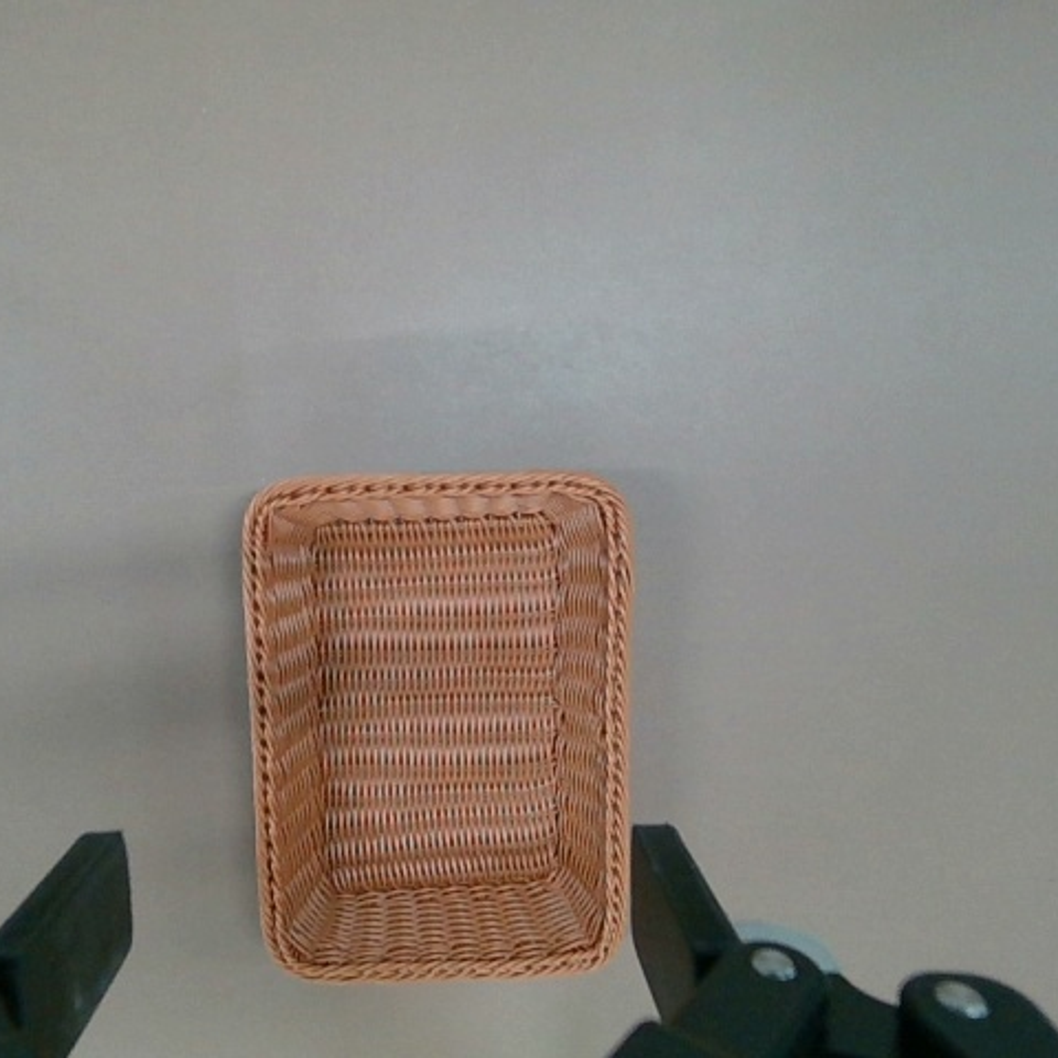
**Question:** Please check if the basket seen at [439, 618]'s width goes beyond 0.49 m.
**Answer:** nope

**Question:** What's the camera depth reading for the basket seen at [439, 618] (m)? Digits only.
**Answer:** 0.598

